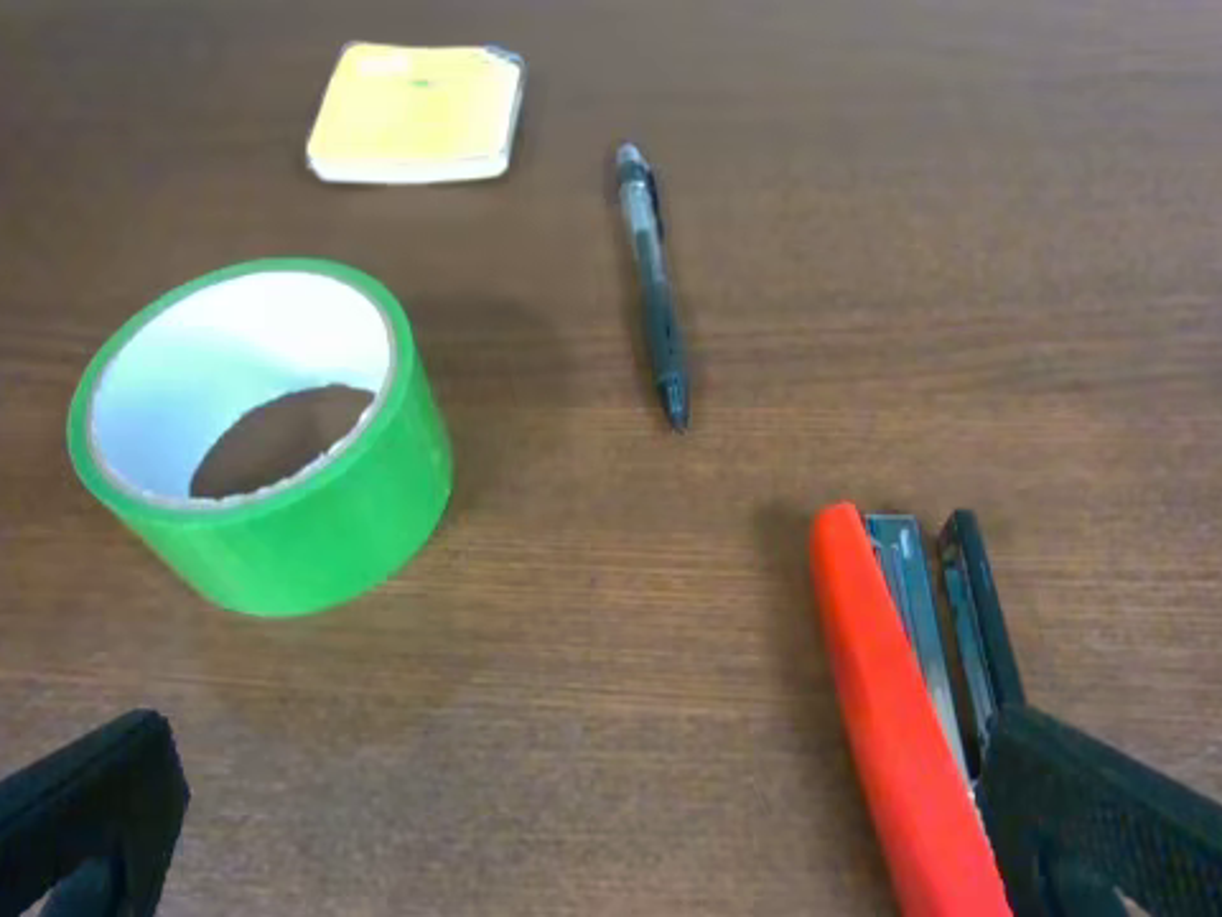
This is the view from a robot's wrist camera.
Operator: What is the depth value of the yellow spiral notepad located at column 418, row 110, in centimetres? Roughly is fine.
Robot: 35 cm
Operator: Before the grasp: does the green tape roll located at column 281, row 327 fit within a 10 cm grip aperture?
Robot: yes
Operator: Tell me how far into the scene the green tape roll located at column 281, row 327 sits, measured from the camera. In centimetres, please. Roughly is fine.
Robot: 25 cm
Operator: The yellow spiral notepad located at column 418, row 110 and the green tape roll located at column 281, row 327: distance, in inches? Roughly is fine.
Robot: 6 in
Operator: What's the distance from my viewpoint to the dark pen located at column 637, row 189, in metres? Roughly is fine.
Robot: 0.31 m
